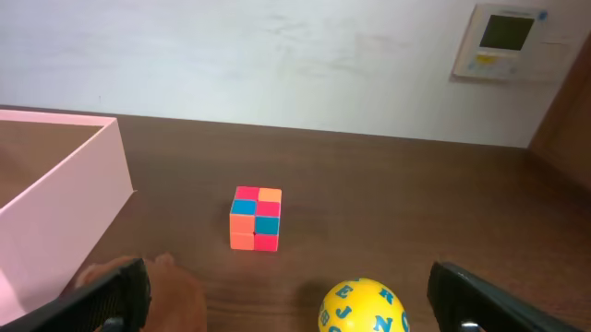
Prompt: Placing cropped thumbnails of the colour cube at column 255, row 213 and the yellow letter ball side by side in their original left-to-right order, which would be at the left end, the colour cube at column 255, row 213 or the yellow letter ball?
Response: the colour cube

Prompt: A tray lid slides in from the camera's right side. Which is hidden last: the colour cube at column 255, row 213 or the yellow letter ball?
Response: the colour cube

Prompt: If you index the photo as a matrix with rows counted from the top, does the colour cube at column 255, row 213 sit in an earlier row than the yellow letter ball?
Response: yes

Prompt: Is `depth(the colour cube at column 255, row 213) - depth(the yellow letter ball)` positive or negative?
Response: positive

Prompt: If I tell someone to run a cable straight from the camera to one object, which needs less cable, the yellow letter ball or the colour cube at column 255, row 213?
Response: the yellow letter ball

